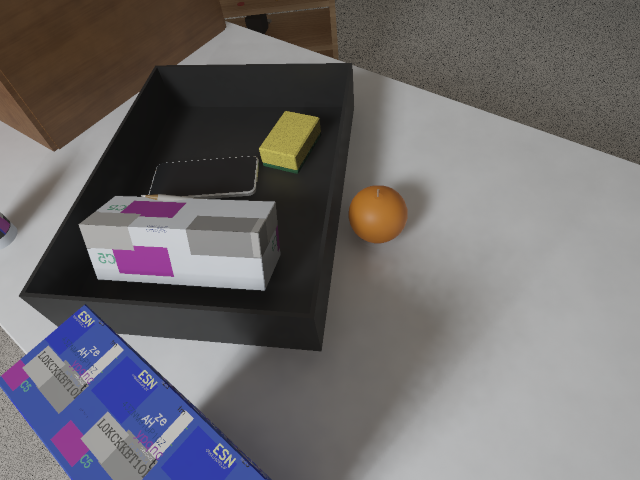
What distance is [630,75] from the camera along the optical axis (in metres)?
1.695

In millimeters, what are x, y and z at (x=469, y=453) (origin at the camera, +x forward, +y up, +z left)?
(392, -187, -131)

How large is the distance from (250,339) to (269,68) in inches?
15.84

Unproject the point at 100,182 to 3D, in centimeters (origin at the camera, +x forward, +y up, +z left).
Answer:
(55.8, 7.2, 27.4)

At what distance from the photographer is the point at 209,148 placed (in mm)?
663

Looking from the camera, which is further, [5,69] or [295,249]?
[5,69]

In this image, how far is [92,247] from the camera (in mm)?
482

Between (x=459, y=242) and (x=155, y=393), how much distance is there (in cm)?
39.3

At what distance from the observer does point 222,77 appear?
67.6cm

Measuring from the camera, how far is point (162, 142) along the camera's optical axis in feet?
2.238

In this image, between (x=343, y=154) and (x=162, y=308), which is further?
(x=343, y=154)

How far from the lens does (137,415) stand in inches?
8.82

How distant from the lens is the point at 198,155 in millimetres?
656

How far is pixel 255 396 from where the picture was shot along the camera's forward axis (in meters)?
0.440

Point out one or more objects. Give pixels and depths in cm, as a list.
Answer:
- sponge (290, 142): 60.4 cm

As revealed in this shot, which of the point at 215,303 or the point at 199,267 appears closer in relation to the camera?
the point at 199,267

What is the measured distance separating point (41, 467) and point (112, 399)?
1087 mm

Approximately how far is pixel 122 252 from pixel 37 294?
0.088 metres
